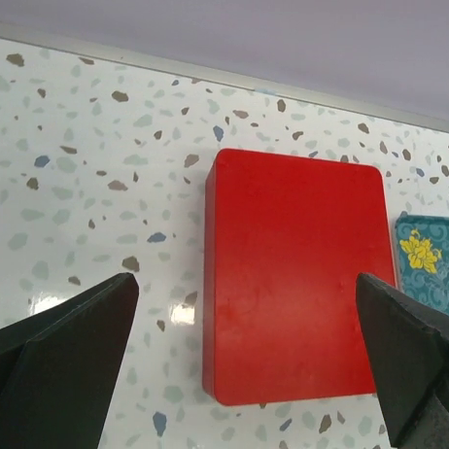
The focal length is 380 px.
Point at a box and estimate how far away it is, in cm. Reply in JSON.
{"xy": [293, 274], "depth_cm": 37.7}
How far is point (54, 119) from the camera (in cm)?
41.9
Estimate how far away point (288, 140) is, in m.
0.506
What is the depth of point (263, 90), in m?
0.517
